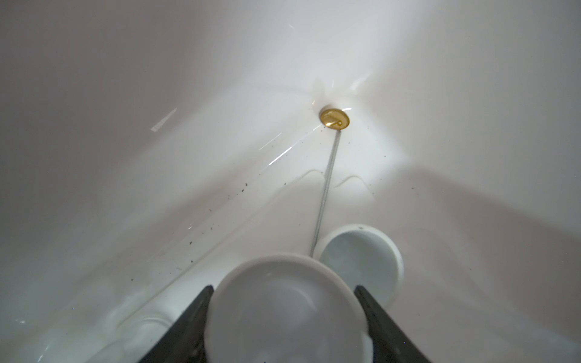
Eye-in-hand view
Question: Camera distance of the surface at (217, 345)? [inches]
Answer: roughly 3.0 inches

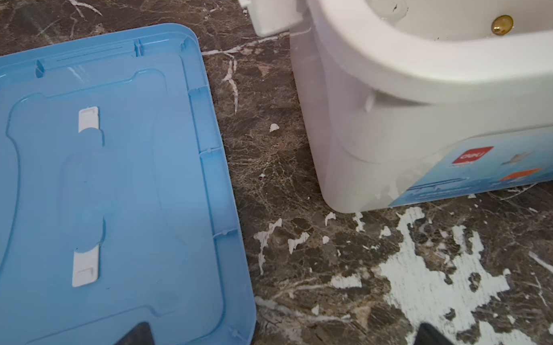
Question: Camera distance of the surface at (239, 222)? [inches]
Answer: roughly 8.6 inches

